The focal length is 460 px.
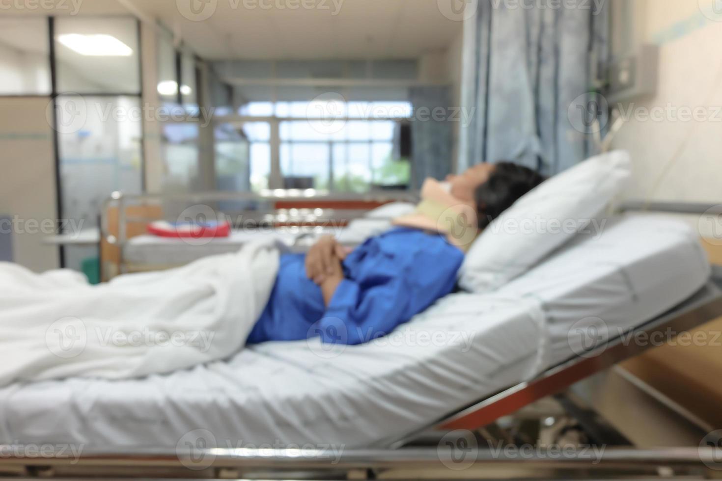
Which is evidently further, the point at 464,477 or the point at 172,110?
the point at 172,110

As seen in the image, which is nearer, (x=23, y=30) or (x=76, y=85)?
(x=23, y=30)

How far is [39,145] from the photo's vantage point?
9.32 ft

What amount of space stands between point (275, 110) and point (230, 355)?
3080mm

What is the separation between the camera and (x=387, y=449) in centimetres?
86

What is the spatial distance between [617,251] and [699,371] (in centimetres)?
47

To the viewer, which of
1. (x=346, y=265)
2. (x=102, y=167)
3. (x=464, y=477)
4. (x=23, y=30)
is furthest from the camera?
(x=102, y=167)

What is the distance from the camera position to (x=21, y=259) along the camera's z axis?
2826 mm

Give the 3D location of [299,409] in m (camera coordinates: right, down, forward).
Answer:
(-0.12, 0.33, 0.90)

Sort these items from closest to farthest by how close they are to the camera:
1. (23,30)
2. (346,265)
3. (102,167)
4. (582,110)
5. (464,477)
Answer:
(464,477)
(346,265)
(582,110)
(23,30)
(102,167)

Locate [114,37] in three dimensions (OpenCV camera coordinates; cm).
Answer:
(-161, -133, 302)

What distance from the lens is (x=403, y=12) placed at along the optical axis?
1.93 metres

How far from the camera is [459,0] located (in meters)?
2.08

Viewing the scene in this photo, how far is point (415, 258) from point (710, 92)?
1.14 metres

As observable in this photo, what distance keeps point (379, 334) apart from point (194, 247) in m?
1.62

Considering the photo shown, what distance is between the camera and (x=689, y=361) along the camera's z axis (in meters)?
1.27

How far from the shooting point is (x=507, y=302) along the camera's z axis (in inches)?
41.8

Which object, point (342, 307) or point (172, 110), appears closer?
point (342, 307)

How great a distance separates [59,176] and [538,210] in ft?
10.1

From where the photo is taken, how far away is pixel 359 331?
1.10 metres

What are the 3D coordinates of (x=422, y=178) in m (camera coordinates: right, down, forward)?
(0.53, -0.54, 4.04)

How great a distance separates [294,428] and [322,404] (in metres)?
0.07

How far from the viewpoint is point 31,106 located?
9.46 ft
